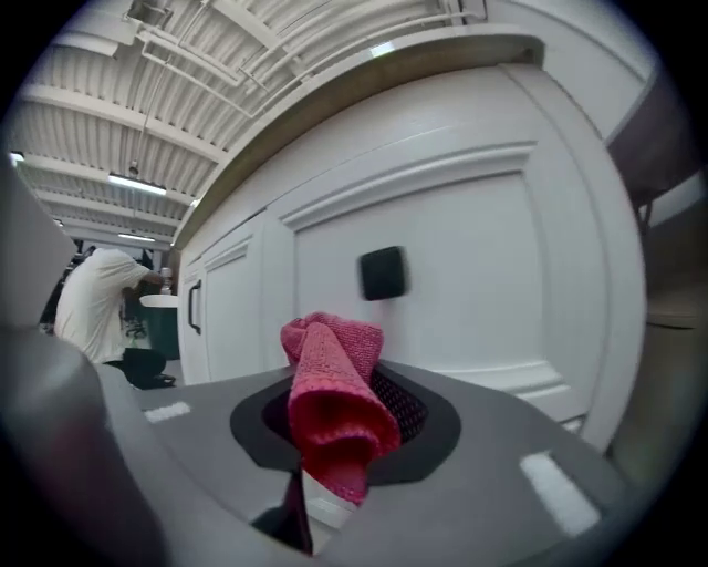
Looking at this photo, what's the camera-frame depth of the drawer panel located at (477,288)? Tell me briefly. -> Estimated at 9.1 cm.
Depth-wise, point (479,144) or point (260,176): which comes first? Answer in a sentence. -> Point (479,144) is closer.
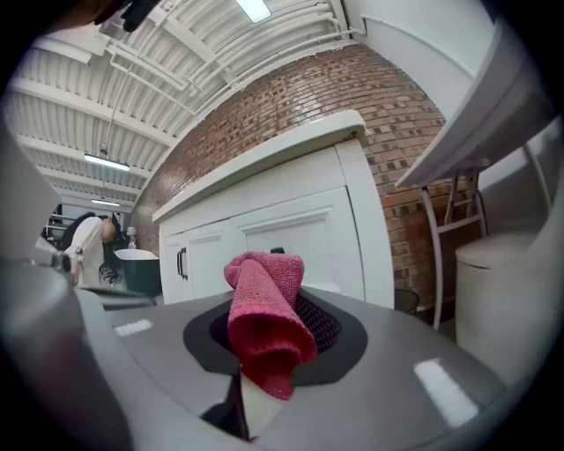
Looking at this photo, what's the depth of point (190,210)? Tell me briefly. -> Estimated at 46.6 cm.
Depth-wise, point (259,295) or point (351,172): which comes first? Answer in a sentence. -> Point (259,295) is closer.
